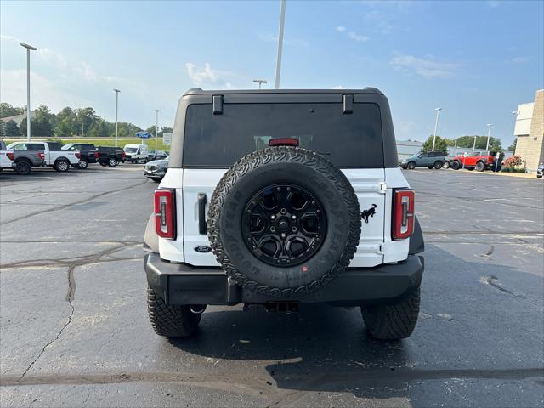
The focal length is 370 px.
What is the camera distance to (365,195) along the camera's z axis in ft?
8.88

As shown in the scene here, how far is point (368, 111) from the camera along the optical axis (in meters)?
2.90

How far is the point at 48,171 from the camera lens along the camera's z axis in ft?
81.8

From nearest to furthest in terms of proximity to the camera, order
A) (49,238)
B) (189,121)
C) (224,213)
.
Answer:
1. (224,213)
2. (189,121)
3. (49,238)

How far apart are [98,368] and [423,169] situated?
42112mm

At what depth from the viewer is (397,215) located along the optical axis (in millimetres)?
2730

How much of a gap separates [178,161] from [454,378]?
274cm

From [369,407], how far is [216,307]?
6.79ft

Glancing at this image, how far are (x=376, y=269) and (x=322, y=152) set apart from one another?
99cm

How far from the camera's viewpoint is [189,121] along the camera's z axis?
2914mm

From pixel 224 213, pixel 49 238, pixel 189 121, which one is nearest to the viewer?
pixel 224 213

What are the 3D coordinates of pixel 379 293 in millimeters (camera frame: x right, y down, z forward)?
(776, 647, 2643)

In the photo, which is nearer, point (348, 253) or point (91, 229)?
point (348, 253)

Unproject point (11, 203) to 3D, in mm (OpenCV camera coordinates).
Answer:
(-7901, -13, 11102)

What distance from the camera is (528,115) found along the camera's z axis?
4119 centimetres

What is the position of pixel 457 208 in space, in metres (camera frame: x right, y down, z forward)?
(6.09, 0.15, 12.00)

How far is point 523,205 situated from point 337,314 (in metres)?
12.7

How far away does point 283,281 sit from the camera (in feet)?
7.80

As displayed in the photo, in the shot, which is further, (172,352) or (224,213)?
(172,352)

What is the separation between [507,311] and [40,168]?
30669 mm

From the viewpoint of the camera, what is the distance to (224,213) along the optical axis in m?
2.39

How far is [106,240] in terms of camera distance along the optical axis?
23.0ft

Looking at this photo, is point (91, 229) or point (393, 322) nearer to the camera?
point (393, 322)
